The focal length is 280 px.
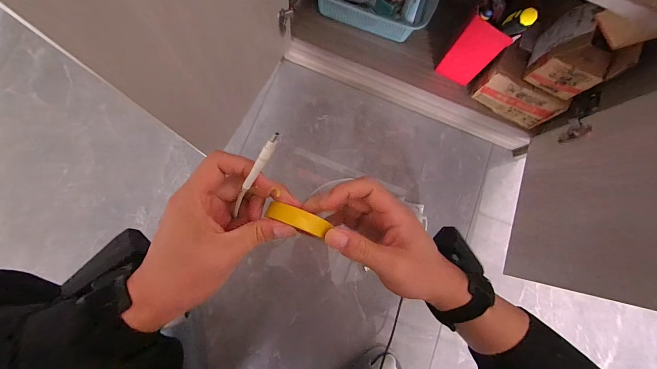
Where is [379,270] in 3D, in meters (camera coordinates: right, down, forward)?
(0.045, 0.076, 0.248)

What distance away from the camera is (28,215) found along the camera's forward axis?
1.995 ft

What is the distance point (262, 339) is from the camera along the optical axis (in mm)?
626

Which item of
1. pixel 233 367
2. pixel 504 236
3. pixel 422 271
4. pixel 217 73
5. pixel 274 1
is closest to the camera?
pixel 422 271

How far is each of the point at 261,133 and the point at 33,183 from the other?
0.511 meters

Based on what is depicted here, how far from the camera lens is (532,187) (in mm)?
585

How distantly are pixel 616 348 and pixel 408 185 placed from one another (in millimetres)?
634

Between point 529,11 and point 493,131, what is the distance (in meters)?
0.327

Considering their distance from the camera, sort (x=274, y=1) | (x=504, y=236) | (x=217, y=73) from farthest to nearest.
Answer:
1. (x=504, y=236)
2. (x=274, y=1)
3. (x=217, y=73)

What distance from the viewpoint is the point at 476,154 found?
2.372 ft

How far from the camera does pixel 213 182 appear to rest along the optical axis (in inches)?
8.85

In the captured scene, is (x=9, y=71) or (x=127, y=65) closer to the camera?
(x=127, y=65)

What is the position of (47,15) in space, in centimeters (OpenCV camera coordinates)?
(-19.9, -12.0, 19.8)

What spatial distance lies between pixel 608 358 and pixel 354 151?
783 millimetres

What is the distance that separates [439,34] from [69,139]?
3.012 ft

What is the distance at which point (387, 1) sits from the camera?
572 millimetres

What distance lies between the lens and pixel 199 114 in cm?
43.5

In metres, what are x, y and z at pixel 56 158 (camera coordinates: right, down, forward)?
(-0.619, -0.059, 0.637)

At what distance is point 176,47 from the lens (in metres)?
0.320

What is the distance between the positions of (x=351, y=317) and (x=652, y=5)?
2.322 ft

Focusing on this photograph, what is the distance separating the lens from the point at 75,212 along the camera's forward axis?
2.053ft

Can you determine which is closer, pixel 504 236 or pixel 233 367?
pixel 233 367

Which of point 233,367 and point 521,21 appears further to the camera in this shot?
point 233,367
